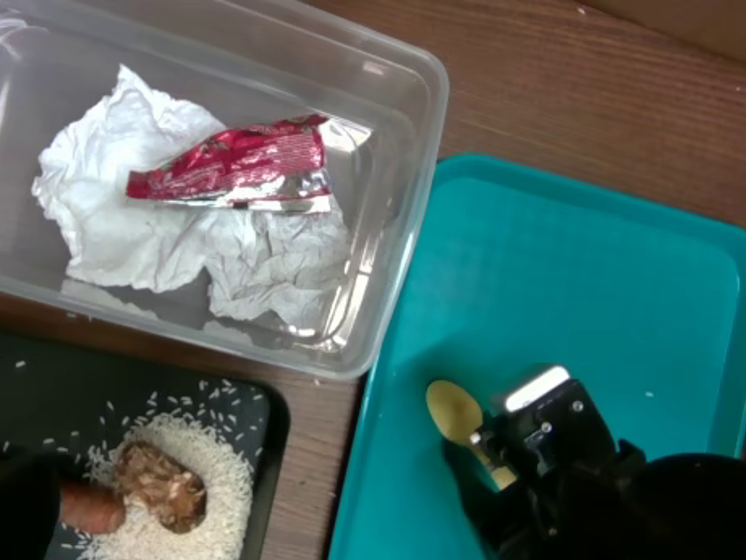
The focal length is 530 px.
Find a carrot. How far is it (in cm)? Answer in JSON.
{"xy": [91, 504], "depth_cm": 34.0}
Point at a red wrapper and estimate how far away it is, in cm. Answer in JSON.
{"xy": [253, 169], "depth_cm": 32.5}
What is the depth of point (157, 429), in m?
0.361
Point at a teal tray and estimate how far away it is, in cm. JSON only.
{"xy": [584, 277], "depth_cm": 40.7}
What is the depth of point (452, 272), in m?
0.392
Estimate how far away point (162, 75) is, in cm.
36.4
